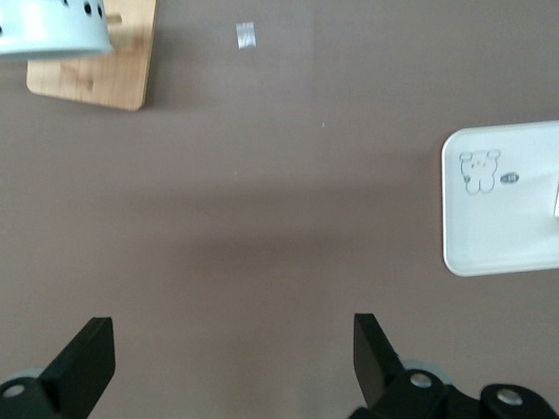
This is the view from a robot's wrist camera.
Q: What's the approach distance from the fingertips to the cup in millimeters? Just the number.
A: 128
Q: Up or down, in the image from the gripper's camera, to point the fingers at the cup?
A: up
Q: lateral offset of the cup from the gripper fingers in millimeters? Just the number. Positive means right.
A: -142
